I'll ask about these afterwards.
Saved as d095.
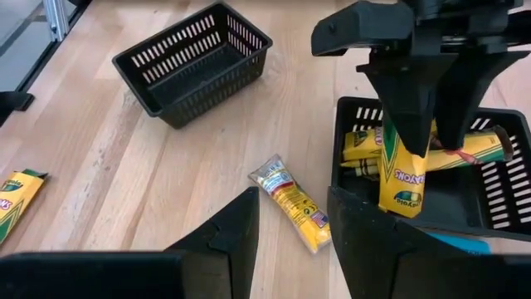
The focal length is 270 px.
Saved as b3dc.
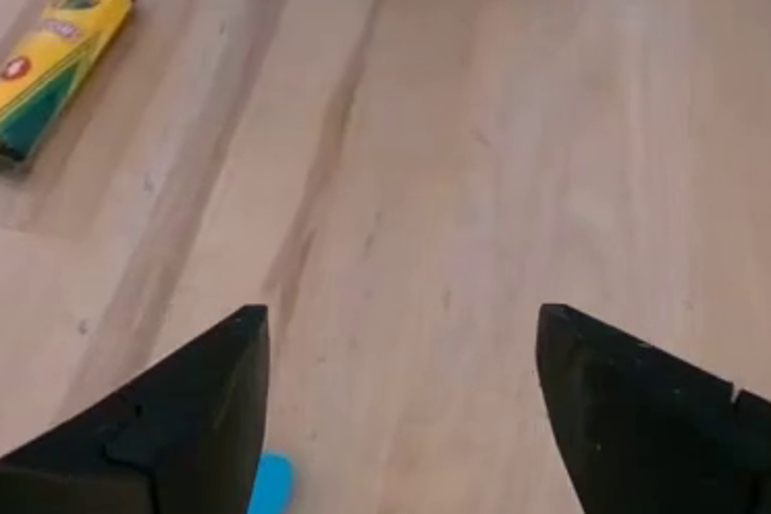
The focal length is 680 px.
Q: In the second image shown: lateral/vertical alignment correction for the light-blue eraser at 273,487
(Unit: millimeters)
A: 31 millimeters to the left / 99 millimeters down
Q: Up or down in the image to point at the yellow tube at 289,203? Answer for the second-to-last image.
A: Down
